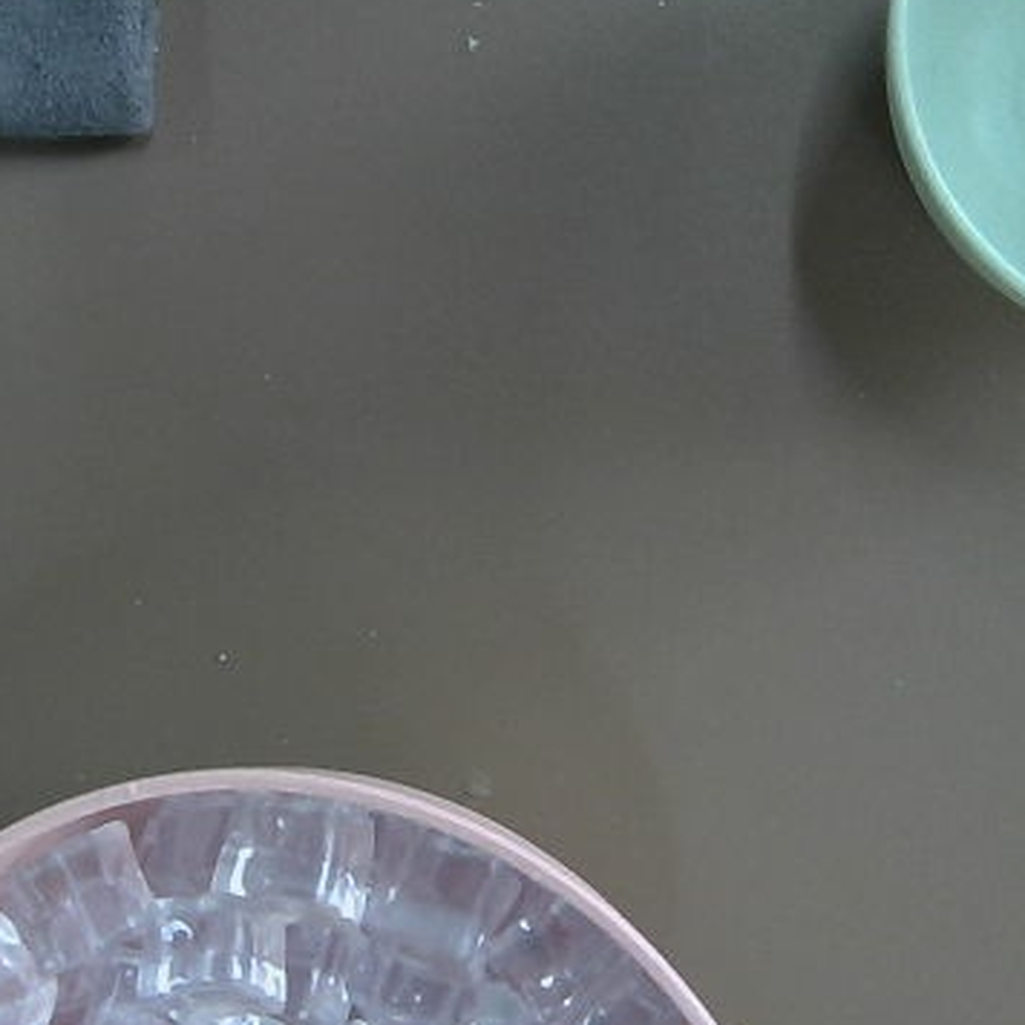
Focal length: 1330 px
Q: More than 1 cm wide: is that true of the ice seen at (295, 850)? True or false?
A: true
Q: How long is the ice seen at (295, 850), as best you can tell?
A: 3 cm
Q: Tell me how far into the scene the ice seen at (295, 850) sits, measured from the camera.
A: 25 cm
